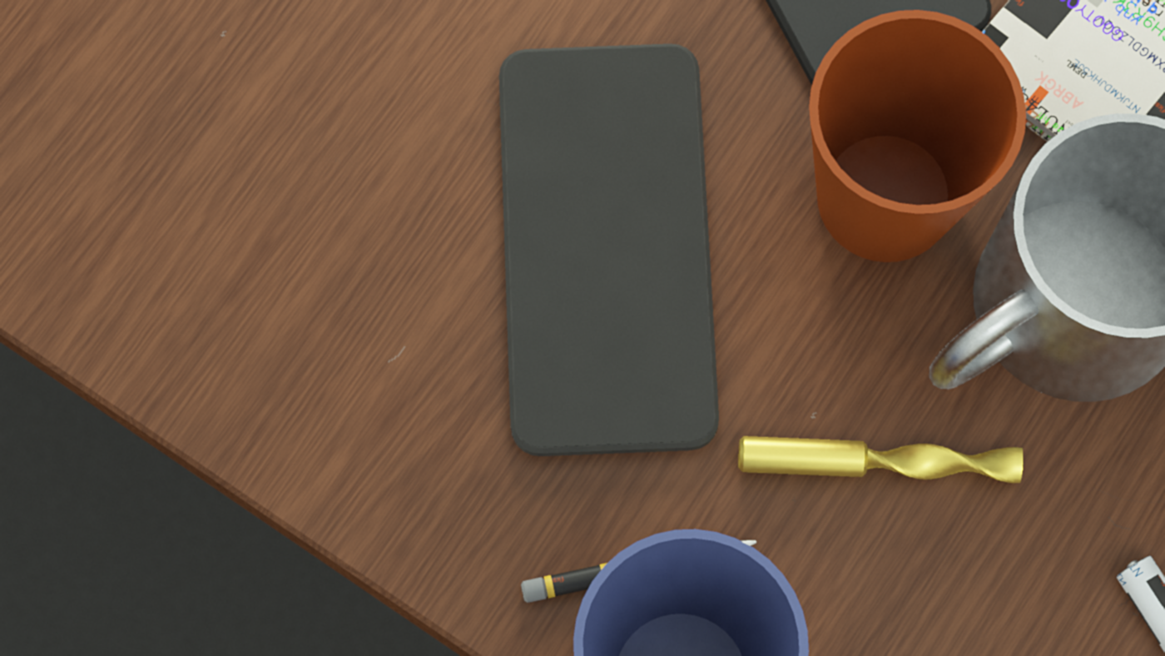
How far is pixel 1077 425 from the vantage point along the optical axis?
0.897m

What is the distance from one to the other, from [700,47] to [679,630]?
0.738 ft

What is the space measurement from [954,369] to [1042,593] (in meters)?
0.099

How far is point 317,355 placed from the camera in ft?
2.966

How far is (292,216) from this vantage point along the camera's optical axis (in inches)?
36.16

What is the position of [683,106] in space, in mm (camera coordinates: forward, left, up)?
(922, -38, 83)

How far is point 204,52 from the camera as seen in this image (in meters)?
0.936

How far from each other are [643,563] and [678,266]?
0.140 m

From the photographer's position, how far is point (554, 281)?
35.56 inches

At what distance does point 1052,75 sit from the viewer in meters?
0.922

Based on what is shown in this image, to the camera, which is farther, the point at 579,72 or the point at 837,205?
the point at 579,72

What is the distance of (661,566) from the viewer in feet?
2.687

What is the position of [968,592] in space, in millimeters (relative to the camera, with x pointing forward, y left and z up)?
(880, -139, -95)

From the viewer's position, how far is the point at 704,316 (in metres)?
0.900

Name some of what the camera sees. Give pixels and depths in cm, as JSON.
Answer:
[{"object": "phone", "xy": [607, 250], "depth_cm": 90.6}, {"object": "cup", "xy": [910, 131], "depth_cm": 91.6}]

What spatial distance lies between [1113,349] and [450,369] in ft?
0.789
